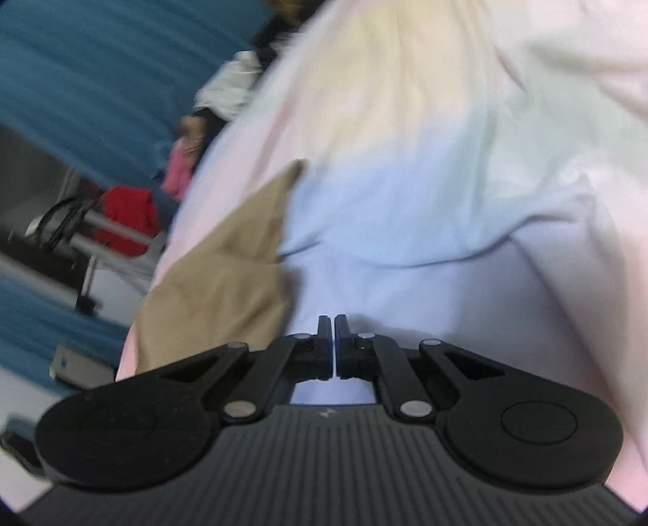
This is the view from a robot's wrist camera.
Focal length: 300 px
[INFO] closer: point (135,301) or point (524,179): Point (524,179)
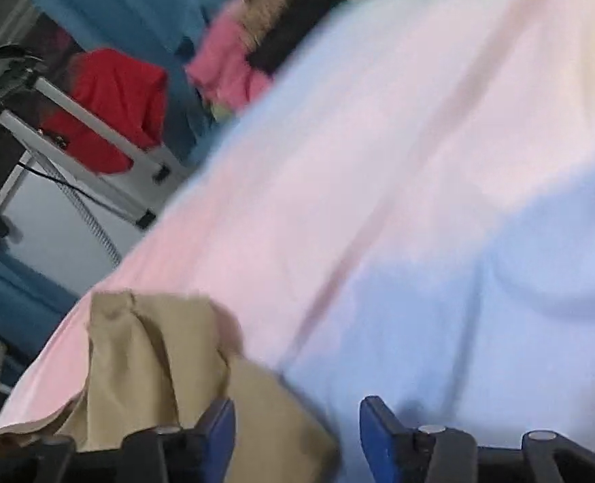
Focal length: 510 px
[INFO] closer: point (581,342) or point (191,43): Point (581,342)
